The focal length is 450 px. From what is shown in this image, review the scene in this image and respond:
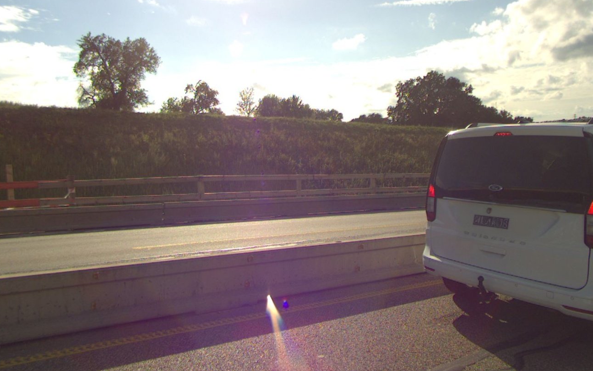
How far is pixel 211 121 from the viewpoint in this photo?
53.9 m

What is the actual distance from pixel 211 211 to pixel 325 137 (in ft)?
166

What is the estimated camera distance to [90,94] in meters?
74.4

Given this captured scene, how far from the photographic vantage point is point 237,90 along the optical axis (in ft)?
241

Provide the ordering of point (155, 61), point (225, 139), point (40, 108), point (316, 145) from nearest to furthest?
point (40, 108), point (225, 139), point (316, 145), point (155, 61)

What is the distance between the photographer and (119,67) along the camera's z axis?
208ft

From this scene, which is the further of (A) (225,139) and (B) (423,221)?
(A) (225,139)

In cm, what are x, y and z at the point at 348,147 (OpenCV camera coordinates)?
(684, -483, 6083)

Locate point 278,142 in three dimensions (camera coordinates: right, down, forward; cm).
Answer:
(-227, -500, 5481)

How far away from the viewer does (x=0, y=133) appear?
3832 cm

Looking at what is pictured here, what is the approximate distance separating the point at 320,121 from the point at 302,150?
11.2 m

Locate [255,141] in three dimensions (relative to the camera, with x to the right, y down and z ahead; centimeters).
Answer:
(-486, -498, 5338)

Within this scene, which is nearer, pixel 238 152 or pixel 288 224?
pixel 288 224

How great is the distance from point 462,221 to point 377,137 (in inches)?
2543

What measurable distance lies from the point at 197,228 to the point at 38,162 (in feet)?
111

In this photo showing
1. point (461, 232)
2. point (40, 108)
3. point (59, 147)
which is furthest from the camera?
point (40, 108)

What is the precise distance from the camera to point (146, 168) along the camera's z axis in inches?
1641

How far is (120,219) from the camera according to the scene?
34.6 feet

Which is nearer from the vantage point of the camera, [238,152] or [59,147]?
[59,147]

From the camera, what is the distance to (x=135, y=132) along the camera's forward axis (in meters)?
46.0

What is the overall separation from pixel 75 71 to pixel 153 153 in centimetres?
3119

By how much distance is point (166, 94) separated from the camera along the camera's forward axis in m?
65.6

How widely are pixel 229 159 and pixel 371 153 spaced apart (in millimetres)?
21854
